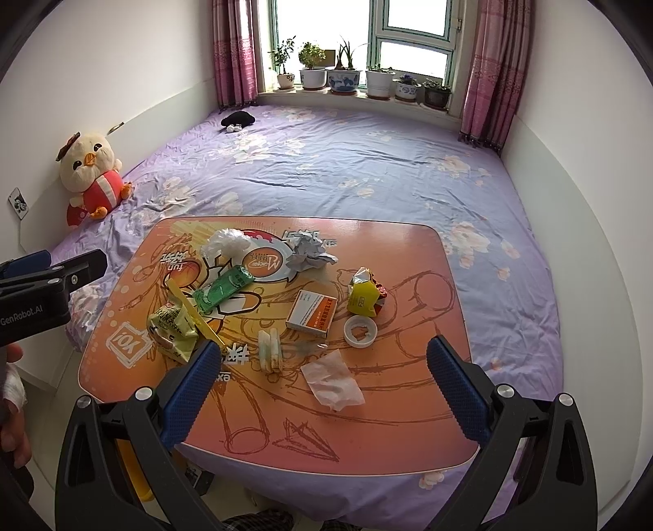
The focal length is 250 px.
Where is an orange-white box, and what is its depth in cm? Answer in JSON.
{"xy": [314, 310], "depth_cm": 29.9}
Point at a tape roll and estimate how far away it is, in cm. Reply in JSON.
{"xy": [354, 321], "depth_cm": 29.9}
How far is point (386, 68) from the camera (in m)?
1.270
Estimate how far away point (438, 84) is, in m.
1.200
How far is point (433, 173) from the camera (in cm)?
105.1
